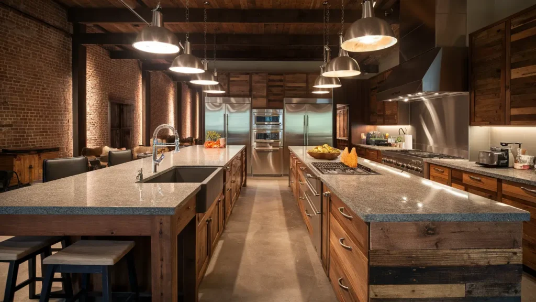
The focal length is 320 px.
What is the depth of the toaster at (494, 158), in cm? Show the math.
Endpoints: (476, 162), (508, 160)
True size ~ 37.1 cm
Size in the image = sqrt((508 - 476)**2 + (162 - 160)**2) = 32 px
Distance from the camera = focal length * true size / size in the image = 320 * 37.1 / 32 = 371.0 cm
